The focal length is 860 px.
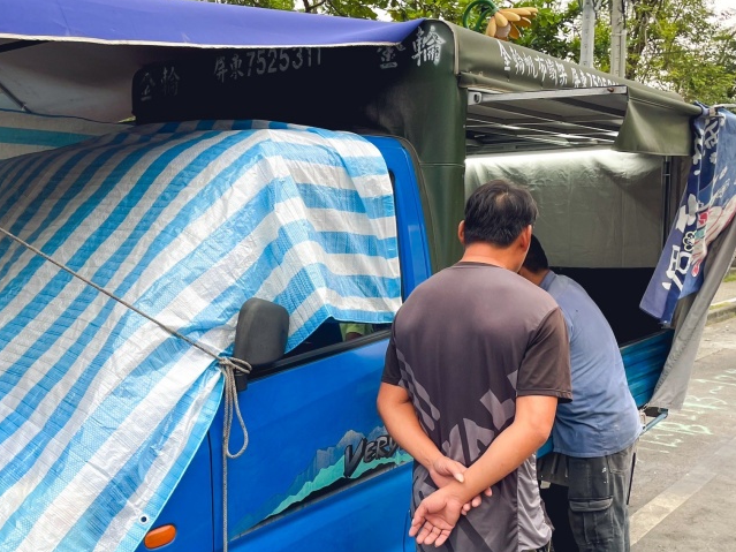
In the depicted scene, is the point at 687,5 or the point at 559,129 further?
the point at 687,5

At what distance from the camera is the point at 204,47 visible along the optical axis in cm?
250

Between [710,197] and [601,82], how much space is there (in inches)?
40.0

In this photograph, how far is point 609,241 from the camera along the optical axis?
6.10 metres

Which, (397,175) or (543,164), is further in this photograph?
(543,164)

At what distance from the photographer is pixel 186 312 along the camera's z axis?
2.12 m

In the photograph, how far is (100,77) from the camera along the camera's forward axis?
3.95m

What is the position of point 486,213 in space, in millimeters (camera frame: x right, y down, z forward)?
(333, -173, 2456)

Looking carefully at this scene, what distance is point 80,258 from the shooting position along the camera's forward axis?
238cm

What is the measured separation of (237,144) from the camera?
2.42m

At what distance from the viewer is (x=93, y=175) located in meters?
2.65

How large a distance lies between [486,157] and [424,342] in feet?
13.2

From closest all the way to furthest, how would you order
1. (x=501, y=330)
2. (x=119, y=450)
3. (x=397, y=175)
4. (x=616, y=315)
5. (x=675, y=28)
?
1. (x=119, y=450)
2. (x=501, y=330)
3. (x=397, y=175)
4. (x=616, y=315)
5. (x=675, y=28)

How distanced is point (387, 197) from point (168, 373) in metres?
1.01

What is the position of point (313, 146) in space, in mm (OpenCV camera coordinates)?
(-160, -377, 2541)

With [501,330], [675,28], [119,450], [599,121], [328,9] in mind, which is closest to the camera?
[119,450]

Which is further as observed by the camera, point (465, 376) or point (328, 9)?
point (328, 9)

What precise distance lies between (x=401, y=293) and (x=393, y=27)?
986 millimetres

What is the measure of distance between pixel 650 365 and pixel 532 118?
1637 millimetres

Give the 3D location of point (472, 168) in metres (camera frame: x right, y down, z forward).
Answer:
(0.71, -0.73, 5.97)

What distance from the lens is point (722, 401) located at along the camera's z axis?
26.1 feet

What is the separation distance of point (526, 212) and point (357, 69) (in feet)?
3.49

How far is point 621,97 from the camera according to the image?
154 inches
